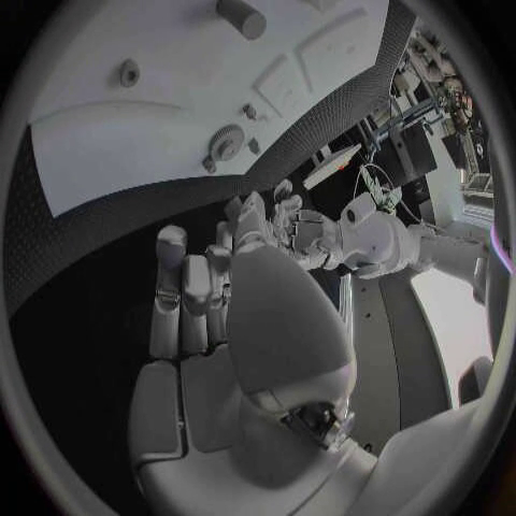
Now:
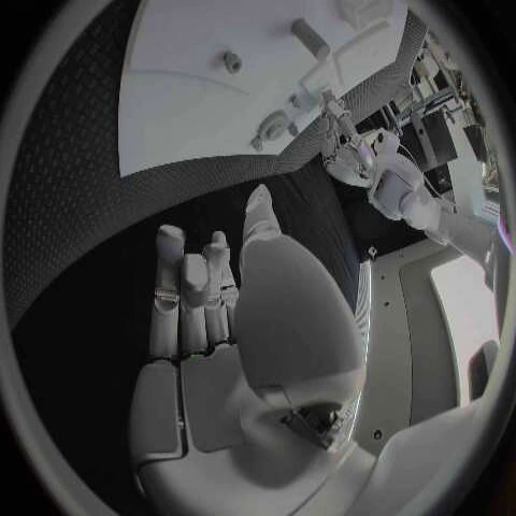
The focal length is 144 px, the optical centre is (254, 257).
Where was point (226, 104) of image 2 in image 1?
[154, 125]
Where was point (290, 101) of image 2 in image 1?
[243, 112]
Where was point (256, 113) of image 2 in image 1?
[199, 129]
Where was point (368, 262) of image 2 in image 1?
[348, 276]
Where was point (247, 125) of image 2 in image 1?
[192, 144]
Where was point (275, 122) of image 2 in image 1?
[227, 138]
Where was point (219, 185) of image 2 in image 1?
[176, 210]
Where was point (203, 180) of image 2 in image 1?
[153, 207]
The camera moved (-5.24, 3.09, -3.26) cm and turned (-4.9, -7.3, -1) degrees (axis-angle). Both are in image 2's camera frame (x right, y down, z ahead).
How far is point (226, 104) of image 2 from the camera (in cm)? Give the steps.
In image 1: (154, 125)
Lens distortion: too large to triangulate
Depth ≈ 13.7 cm
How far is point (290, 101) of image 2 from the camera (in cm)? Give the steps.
In image 1: (243, 112)
Lens distortion: too large to triangulate
Depth ≈ 18.6 cm
